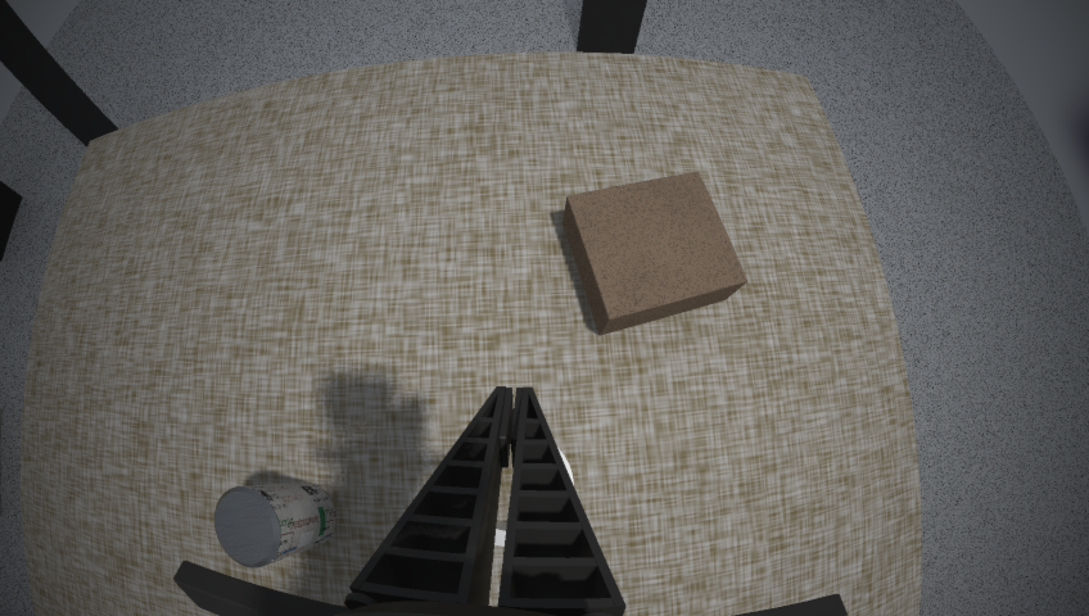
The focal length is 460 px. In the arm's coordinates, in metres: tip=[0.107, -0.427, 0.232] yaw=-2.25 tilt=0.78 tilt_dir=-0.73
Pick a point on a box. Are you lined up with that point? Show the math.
Box: at (650, 250)
Going straight down, the gripper lands at: (521, 435)
Gap right in the picture: about 0.116 m
Gap up in the picture: about 0.170 m
Picture right, in the arm's axes = (cos(yaw), sin(yaw)) = (cos(-2.25), sin(-2.25)) = (-0.628, -0.778)
Picture up, in the arm's axes = (-sin(yaw), cos(yaw)) = (0.778, -0.628)
Move = gap right * picture right + gap up * picture up = 0.116 * (-0.628, -0.778) + 0.170 * (0.778, -0.628) = (0.059, -0.197) m
Goal = tip + move = (0.107, -0.427) + (0.059, -0.197) = (0.166, -0.624) m
Length of the move = sqrt(0.059^2 + (-0.197)^2) = 0.206 m
Lined up (within 0.02 m)? 0.206 >= 0.02, so no
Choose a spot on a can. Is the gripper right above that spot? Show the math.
Can: at (272, 521)
Going straight down, the gripper lands at: (521, 435)
Gap right in the picture: about -0.185 m
Gap up in the picture: about -0.084 m
Picture right, in the arm's axes = (cos(yaw), sin(yaw)) = (cos(-2.25), sin(-2.25)) = (-0.628, -0.778)
Picture up, in the arm's axes = (-sin(yaw), cos(yaw)) = (0.778, -0.628)
Move = gap right * picture right + gap up * picture up = -0.185 * (-0.628, -0.778) + (-0.084) * (0.778, -0.628) = (0.051, 0.197) m
Goal = tip + move = (0.107, -0.427) + (0.051, 0.197) = (0.158, -0.230) m
Length of the move = sqrt(0.051^2 + 0.197^2) = 0.203 m
Lined up (within 0.02 m)? 0.203 >= 0.02, so no
